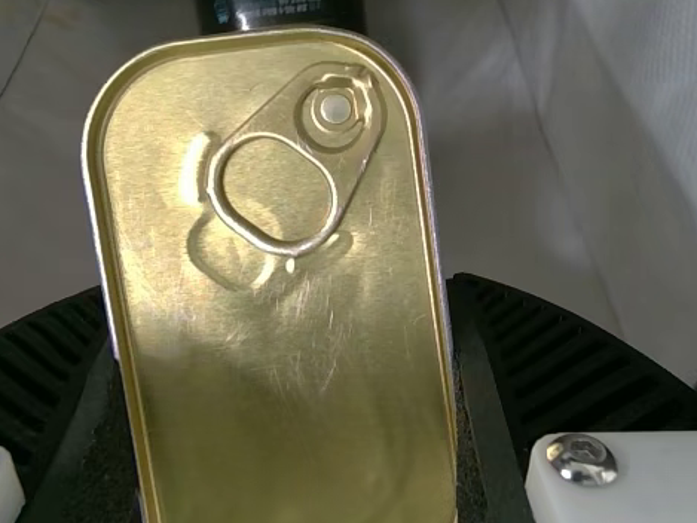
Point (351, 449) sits 9.5 cm from the camera.
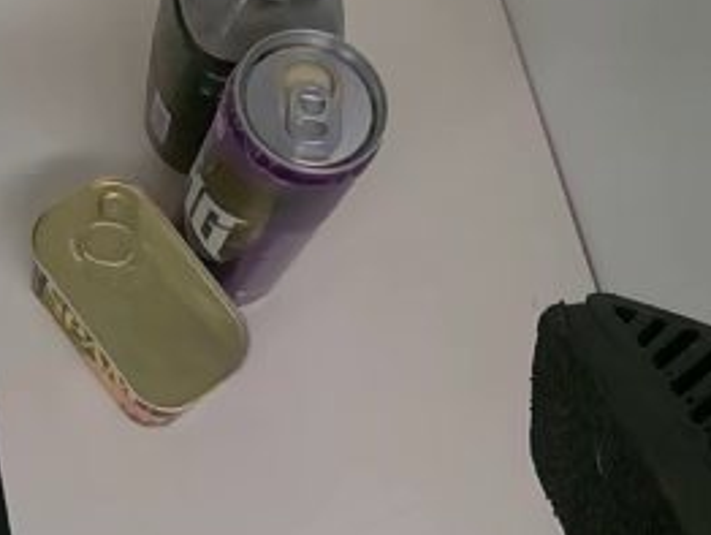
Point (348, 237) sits 52.2 cm from the camera.
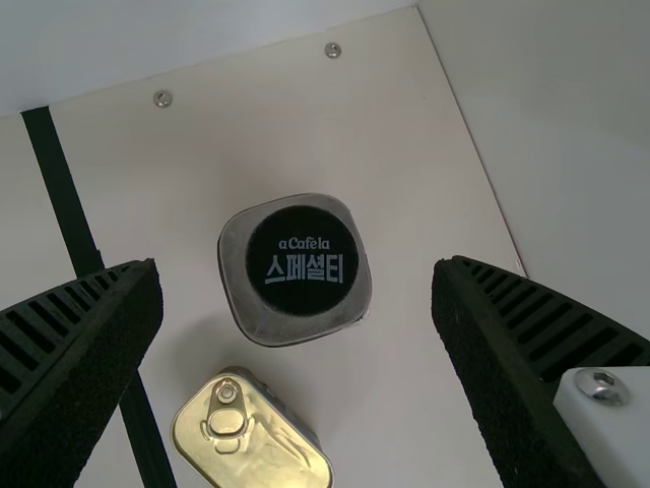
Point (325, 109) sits 31.8 cm from the camera.
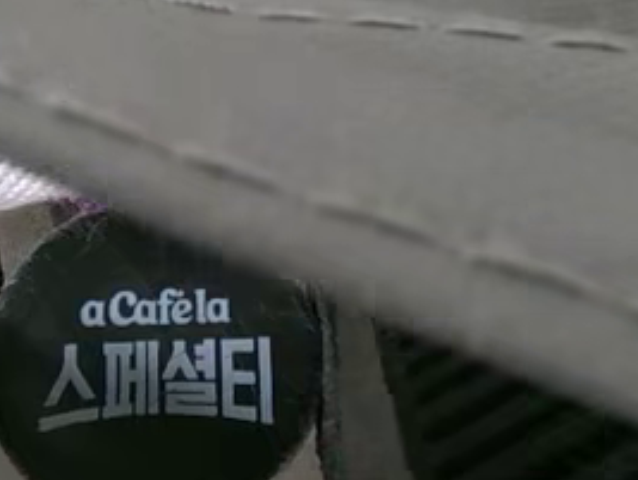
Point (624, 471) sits 7.9 cm from the camera.
